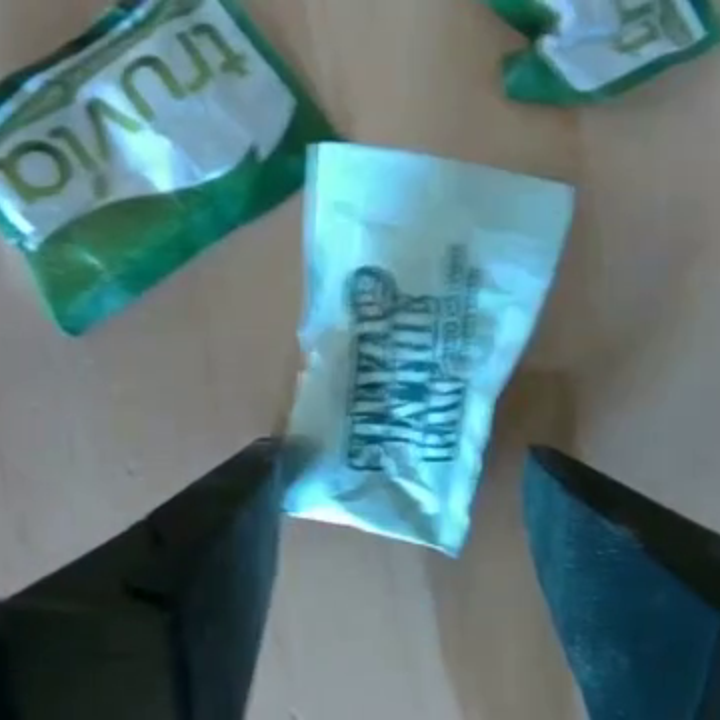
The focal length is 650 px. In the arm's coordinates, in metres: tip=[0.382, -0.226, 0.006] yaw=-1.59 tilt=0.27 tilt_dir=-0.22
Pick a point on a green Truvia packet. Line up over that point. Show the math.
Green Truvia packet: pixel (119, 163)
Spot straight below the gripper: (412, 478)
Offset right in the picture ≈ -0.045 m
Offset up in the picture ≈ 0.050 m
Picture right, in the arm's axes = (cos(yaw), sin(yaw)) = (cos(-1.59), sin(-1.59)) = (-0.019, -1.000)
Picture up, in the arm's axes = (-sin(yaw), cos(yaw)) = (1.000, -0.019)
Move = offset right * picture right + offset up * picture up = -0.045 * (-0.019, -1.000) + 0.050 * (1.000, -0.019) = (0.051, 0.044) m
New position = tip + move = (0.382, -0.226) + (0.051, 0.044) = (0.433, -0.182) m
Length of the move = sqrt(0.051^2 + 0.044^2) = 0.067 m
Already lined up (within 0.02 m)? 0.067 >= 0.02, so no
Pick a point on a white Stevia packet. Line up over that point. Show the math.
White Stevia packet: pixel (423, 351)
Spot straight below the gripper: (412, 478)
Offset right in the picture ≈ 0.002 m
Offset up in the picture ≈ 0.022 m
Picture right, in the arm's axes = (cos(yaw), sin(yaw)) = (cos(-1.59), sin(-1.59)) = (-0.019, -1.000)
Picture up, in the arm's axes = (-sin(yaw), cos(yaw)) = (1.000, -0.019)
Move = offset right * picture right + offset up * picture up = 0.002 * (-0.019, -1.000) + 0.022 * (1.000, -0.019) = (0.022, -0.002) m
New position = tip + move = (0.382, -0.226) + (0.022, -0.002) = (0.404, -0.228) m
Length of the move = sqrt(0.022^2 + (-0.002)^2) = 0.022 m
Already lined up (within 0.02 m)? 0.022 >= 0.02, so no
